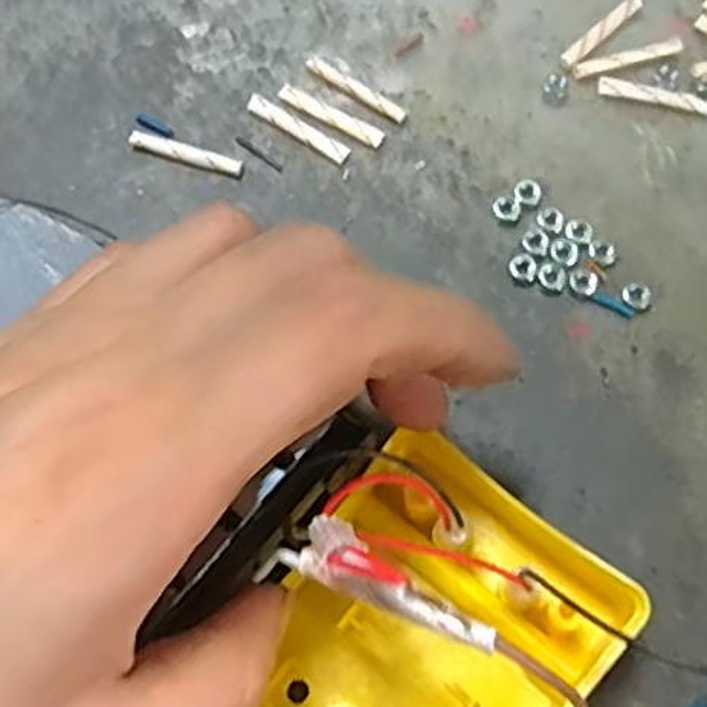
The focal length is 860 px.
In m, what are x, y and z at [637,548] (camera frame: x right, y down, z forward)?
(0.064, 0.044, 0.197)

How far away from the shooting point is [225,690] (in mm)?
142

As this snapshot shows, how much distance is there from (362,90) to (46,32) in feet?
0.290

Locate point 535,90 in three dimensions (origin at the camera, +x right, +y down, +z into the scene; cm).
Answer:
(4.9, -7.1, 23.3)

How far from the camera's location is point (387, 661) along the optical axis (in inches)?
7.28

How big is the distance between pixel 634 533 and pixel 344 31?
0.493 ft

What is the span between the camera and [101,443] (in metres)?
0.119

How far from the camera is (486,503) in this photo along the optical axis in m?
0.181

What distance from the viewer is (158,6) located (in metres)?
0.239

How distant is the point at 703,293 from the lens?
0.218 m

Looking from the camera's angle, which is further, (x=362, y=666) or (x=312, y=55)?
(x=312, y=55)

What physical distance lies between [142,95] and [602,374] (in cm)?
13.9

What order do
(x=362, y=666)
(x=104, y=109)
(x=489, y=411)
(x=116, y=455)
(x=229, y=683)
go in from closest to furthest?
(x=116, y=455) < (x=229, y=683) < (x=362, y=666) < (x=489, y=411) < (x=104, y=109)

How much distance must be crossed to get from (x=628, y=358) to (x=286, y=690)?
0.365 feet

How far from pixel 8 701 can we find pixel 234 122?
0.156m

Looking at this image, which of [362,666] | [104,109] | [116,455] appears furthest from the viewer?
[104,109]

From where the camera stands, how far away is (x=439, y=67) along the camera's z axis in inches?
9.25

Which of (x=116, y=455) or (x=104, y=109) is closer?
(x=116, y=455)

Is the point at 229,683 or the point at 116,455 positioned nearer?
the point at 116,455

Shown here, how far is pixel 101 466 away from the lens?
118mm

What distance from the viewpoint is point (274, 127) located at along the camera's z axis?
227 mm

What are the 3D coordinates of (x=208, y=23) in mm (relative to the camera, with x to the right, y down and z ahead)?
(-40, -91, 237)

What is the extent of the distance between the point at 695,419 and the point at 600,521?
0.035m
